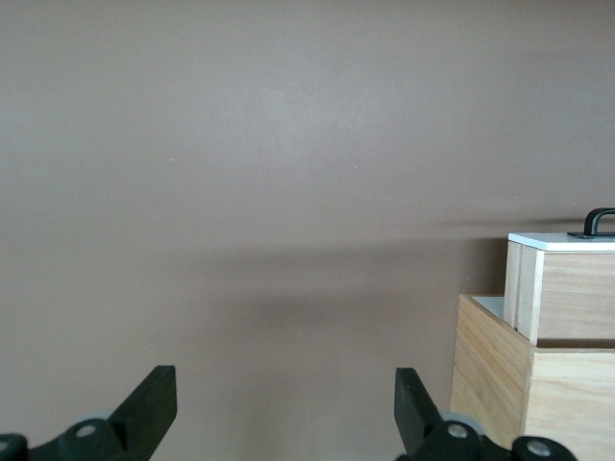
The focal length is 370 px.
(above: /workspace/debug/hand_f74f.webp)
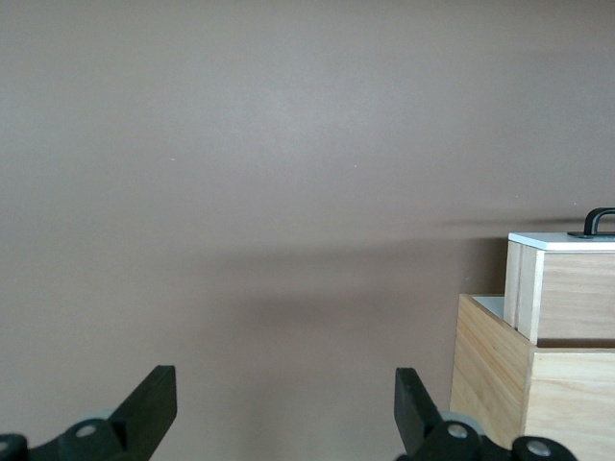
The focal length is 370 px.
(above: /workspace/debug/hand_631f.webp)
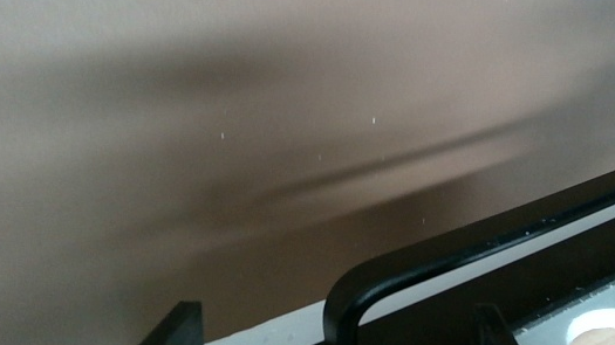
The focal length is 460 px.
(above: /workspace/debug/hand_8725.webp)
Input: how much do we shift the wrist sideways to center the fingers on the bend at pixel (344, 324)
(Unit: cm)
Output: 0.4cm right.
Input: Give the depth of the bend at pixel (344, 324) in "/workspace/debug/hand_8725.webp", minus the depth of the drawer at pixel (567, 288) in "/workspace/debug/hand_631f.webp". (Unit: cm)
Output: -29.0cm.
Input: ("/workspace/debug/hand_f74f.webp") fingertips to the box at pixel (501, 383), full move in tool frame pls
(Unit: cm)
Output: 26.3cm right; 16.4cm down; 31.3cm forward.
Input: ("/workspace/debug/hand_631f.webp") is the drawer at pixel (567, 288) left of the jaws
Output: No.
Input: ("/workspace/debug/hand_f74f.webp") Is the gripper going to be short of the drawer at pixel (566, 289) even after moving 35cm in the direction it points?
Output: No.
